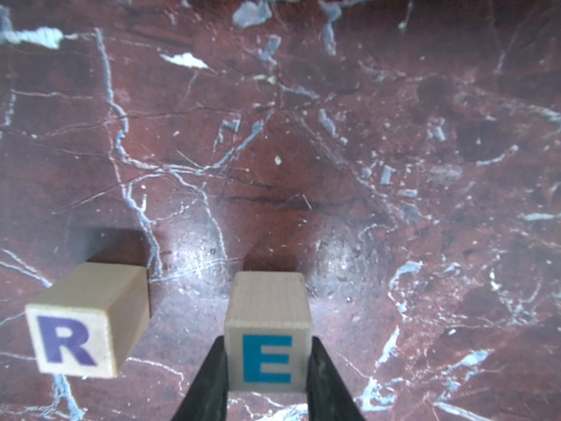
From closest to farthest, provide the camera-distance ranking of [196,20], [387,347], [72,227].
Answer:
[196,20] < [72,227] < [387,347]

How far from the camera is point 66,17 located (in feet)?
0.266

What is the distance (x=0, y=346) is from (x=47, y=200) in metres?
0.087

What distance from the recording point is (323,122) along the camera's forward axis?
0.095m

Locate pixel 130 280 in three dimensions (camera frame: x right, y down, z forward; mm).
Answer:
(-63, 27, 100)

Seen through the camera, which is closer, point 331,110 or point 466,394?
point 331,110

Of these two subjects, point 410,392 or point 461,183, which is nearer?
point 461,183

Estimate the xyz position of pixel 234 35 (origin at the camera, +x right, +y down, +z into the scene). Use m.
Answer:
(-0.017, -0.058, 0.085)

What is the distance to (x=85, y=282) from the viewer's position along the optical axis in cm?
9.5

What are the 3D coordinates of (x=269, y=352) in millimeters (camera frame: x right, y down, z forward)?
(-4, 45, 83)

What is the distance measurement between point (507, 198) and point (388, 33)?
0.080 metres

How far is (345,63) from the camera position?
9.0 cm

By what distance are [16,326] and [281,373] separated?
13.9cm

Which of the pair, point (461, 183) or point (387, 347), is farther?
point (387, 347)

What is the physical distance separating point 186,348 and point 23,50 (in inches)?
5.32

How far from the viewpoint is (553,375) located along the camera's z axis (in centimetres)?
13.7

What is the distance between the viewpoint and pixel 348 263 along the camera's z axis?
0.372 feet

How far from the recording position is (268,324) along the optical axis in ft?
0.266

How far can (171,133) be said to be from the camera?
9.4cm

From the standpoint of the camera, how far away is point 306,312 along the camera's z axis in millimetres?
87

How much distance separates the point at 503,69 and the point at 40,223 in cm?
19.4

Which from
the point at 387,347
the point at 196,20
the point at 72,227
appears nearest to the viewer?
the point at 196,20

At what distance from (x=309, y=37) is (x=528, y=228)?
0.388 ft
